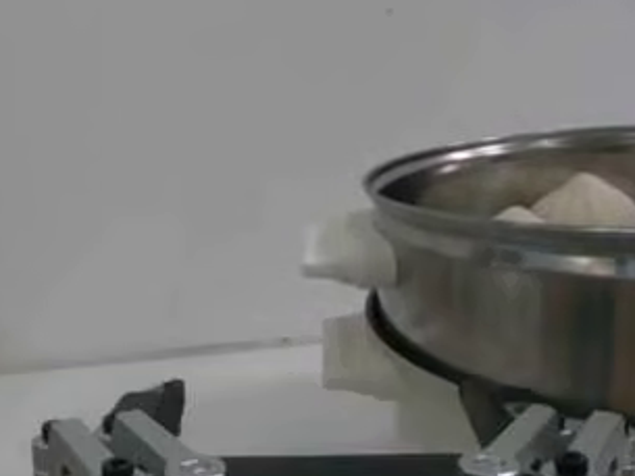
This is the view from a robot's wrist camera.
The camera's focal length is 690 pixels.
Which lies at the greater depth: the point at <73, 42> or the point at <542, 377>? Answer: The point at <73, 42> is farther.
I need to know which of the point at <515, 273> and the point at <280, 92> is farther from the camera. Answer: I'd go with the point at <280, 92>.
Depth of the point at <134, 88> from the viewer? Answer: Roughly 634 mm.
Estimate how far from the lens the point at <213, 262> is. Answer: Somewhere near 686 mm.
What's the depth of the point at <434, 80> in this frame? Answer: Approximately 658 mm.
The point at <515, 273> to the point at <280, 92>, how far? Answer: Just about 433 mm.
